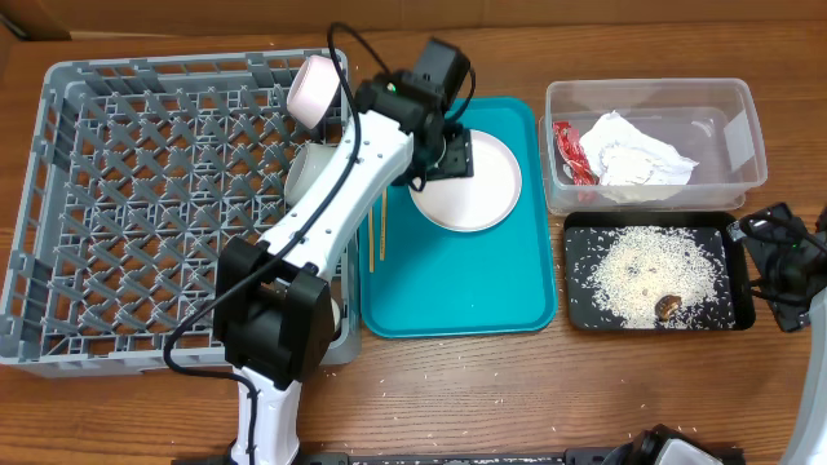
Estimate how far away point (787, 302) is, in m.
0.660
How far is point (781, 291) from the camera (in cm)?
66.2
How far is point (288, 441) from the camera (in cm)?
66.7
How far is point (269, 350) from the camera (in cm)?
51.1
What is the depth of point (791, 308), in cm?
65.9
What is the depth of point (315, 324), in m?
0.489
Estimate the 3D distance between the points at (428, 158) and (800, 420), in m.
0.438
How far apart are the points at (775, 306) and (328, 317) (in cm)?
51.0
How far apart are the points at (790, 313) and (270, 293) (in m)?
0.566
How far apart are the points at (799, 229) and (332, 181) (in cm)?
52.4
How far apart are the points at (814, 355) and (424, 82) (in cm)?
43.9
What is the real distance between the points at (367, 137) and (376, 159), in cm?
2.5
